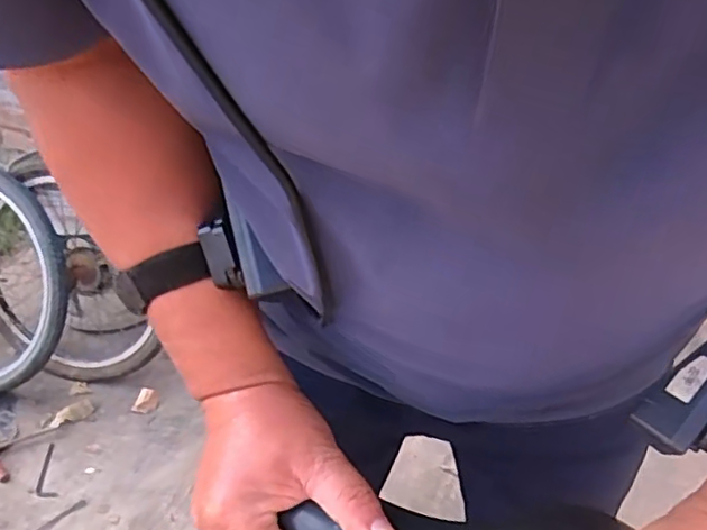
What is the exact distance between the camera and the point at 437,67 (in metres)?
0.167

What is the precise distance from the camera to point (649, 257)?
0.197 m

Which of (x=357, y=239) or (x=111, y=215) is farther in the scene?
(x=111, y=215)

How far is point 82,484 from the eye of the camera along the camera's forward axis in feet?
4.145

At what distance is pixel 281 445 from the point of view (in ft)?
1.129

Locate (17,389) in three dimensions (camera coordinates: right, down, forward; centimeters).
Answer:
(-71.4, 27.3, 145.0)

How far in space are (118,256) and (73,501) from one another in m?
1.030

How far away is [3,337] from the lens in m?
1.504

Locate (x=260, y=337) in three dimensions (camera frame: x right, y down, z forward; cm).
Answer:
(-5.0, 4.2, 36.9)

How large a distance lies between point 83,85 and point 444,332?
0.205 metres

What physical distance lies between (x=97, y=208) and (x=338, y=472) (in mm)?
183

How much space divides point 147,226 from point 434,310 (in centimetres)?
16.5

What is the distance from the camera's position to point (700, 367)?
302 mm

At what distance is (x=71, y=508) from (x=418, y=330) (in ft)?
3.704

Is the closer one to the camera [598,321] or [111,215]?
[598,321]

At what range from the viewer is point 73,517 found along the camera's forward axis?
3.873 ft

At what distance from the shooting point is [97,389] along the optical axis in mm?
1486

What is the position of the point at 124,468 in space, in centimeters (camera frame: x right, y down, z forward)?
(-43.9, 39.7, 127.5)

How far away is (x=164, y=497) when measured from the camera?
48.17 inches

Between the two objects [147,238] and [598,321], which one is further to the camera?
[147,238]

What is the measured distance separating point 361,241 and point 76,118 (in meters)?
0.166
